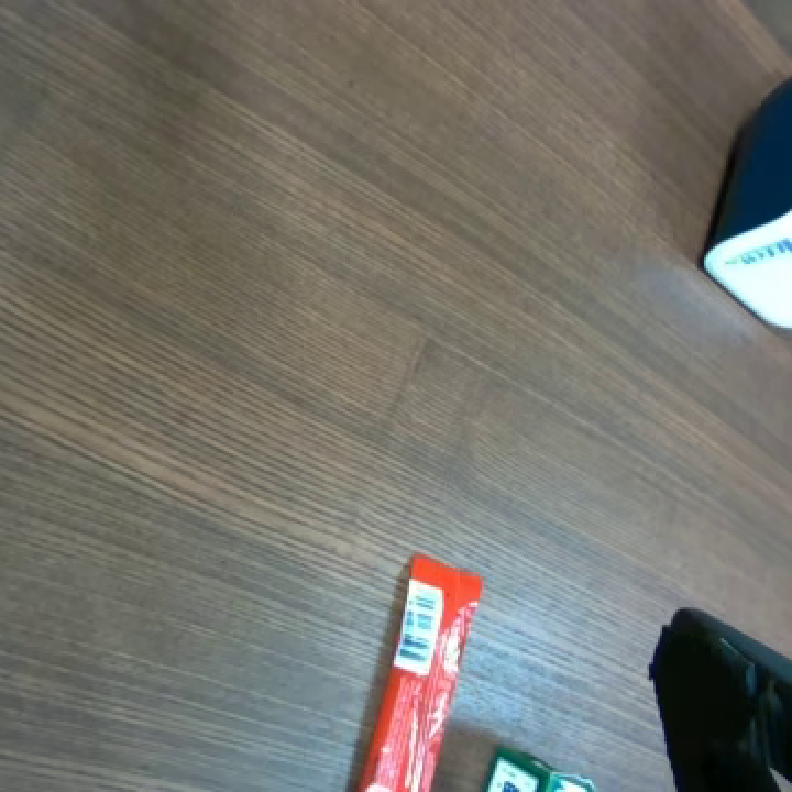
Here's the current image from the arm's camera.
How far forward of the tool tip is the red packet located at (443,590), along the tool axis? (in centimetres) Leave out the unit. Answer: 15
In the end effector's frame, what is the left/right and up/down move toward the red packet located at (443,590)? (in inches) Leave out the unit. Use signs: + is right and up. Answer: 2, -5
